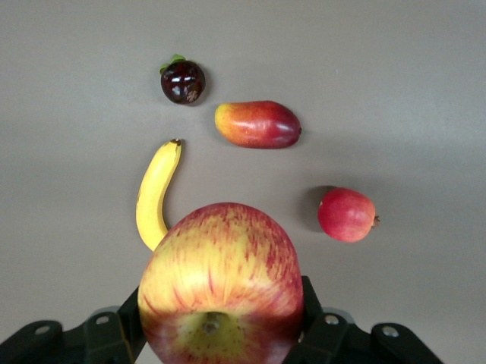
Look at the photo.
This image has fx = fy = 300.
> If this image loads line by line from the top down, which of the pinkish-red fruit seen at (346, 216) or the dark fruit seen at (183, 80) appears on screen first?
the dark fruit
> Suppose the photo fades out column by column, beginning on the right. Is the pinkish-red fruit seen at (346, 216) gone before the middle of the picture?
yes
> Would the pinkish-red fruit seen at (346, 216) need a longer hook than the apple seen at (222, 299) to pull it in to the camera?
yes
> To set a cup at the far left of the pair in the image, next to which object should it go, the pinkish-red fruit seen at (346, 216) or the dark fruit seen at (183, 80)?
the dark fruit
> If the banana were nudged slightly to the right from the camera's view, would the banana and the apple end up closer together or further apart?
closer together
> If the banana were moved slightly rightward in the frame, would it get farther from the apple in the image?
no
